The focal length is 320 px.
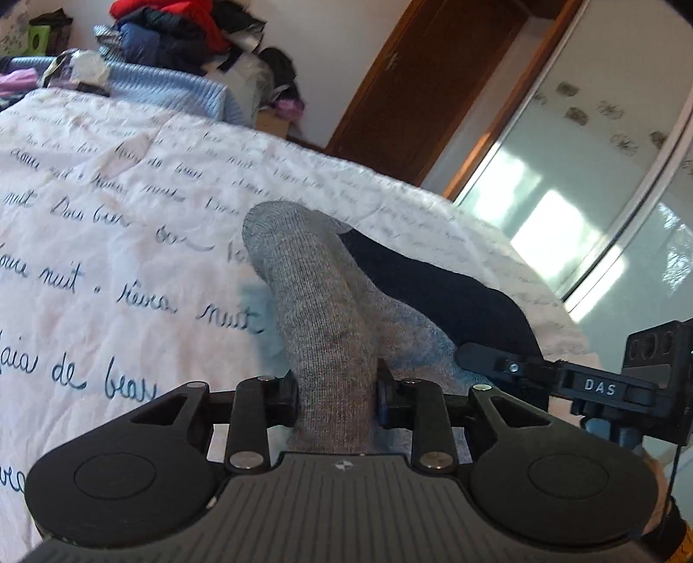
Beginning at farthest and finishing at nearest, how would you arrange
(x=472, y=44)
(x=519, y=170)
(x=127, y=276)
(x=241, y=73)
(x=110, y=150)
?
(x=472, y=44), (x=241, y=73), (x=519, y=170), (x=110, y=150), (x=127, y=276)

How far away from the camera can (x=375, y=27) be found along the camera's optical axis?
1.68 m

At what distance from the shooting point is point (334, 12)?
1.55 meters

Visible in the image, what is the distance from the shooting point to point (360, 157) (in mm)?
2381

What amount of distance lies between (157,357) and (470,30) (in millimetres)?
2760

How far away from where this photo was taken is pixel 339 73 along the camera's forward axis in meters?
1.89

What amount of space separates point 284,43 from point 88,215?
214.3cm

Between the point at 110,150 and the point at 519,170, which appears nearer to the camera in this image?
the point at 110,150

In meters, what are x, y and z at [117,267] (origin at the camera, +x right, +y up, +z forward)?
(-0.154, 0.015, 0.183)

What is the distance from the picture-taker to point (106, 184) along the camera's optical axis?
9.00 inches

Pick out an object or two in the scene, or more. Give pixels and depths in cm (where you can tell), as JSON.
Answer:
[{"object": "grey knit sock", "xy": [312, 295], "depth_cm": 13.9}, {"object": "white bedspread", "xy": [108, 208], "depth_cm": 21.2}, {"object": "blue quilt", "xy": [173, 90], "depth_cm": 57.8}, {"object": "dark navy sock", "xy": [425, 285]}, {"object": "mirrored wardrobe door", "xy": [584, 182], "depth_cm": 88.5}, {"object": "wooden door", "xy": [425, 87], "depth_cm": 203.4}]

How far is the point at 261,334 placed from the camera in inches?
8.14

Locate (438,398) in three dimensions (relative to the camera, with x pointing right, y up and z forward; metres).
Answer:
(0.029, -0.032, 0.090)

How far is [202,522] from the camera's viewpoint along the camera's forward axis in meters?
0.04

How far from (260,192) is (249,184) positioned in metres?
0.02

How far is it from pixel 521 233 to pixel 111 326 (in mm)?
1327

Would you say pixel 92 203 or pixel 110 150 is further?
pixel 110 150

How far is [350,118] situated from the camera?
6.967 ft
